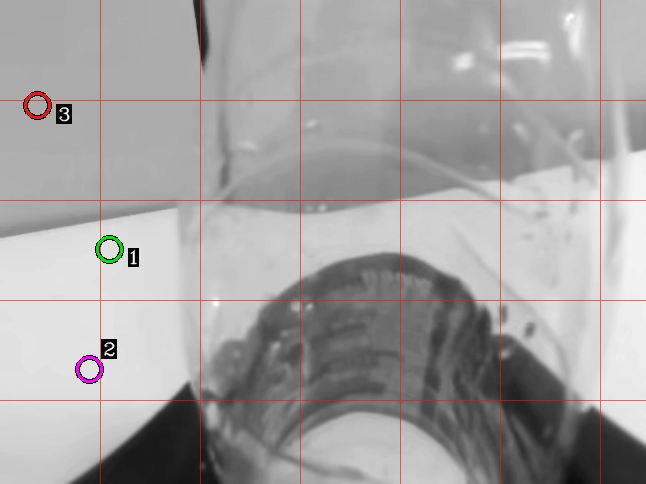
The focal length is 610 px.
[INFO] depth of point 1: 292 mm
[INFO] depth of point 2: 223 mm
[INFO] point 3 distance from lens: 274 mm
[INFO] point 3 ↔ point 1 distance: 71 mm
